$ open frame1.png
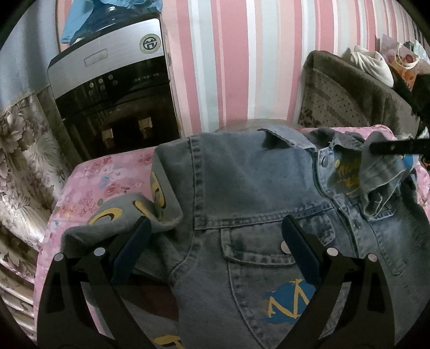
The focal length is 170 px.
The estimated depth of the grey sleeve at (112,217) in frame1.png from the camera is 10.3 centimeters.
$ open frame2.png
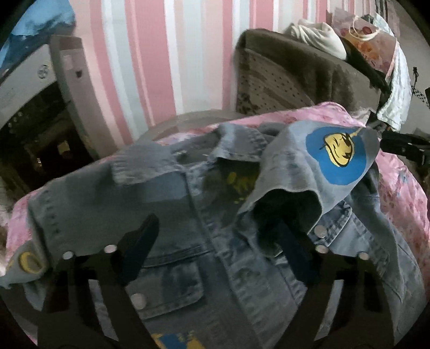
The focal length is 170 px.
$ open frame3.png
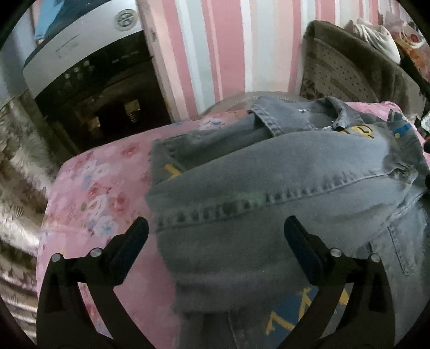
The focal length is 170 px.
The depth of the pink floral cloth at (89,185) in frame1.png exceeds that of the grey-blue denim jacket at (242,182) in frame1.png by 5.7 centimeters.
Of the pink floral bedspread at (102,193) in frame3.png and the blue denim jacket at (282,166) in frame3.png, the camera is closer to the blue denim jacket.
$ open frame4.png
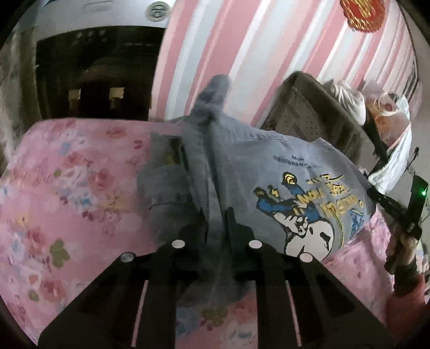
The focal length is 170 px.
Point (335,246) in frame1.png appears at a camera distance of 13.2 centimeters.
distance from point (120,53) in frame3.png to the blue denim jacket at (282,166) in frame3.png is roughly 36.2 centimeters
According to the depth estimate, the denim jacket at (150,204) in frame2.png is 16.4 centimeters from the camera.
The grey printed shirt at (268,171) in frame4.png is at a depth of 20.4 centimeters.
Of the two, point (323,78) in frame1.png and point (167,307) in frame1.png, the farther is point (323,78) in frame1.png.
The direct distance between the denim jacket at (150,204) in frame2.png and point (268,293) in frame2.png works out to 14.5 centimeters.
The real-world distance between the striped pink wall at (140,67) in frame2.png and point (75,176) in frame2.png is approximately 57.3 centimeters.
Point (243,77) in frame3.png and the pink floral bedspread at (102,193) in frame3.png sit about 70.6 centimeters from each other.
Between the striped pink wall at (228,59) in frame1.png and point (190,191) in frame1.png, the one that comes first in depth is point (190,191) in frame1.png.
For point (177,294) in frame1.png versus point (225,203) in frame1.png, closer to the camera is point (177,294) in frame1.png.
